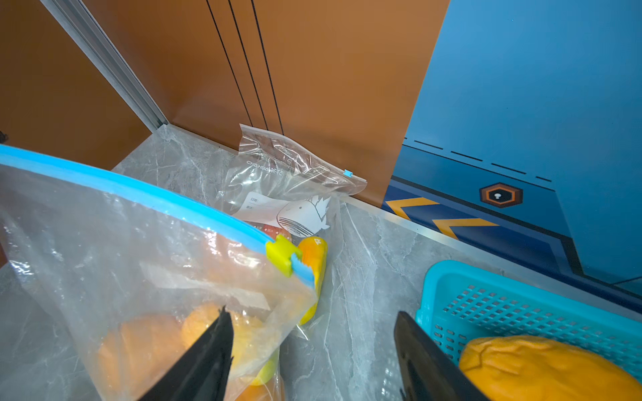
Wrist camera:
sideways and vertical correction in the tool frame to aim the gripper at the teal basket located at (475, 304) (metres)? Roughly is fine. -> Right: 0.20 metres, down: 0.14 metres.
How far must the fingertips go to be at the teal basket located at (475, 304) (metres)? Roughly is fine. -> Roughly 0.28 metres.
